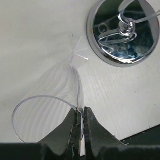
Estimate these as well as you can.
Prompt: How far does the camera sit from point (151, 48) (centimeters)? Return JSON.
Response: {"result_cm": 36.2}

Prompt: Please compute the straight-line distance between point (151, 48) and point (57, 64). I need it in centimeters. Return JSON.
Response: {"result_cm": 18.7}

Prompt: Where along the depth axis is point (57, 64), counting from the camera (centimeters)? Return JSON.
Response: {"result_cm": 35.6}

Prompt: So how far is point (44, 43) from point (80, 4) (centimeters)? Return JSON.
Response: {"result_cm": 10.8}

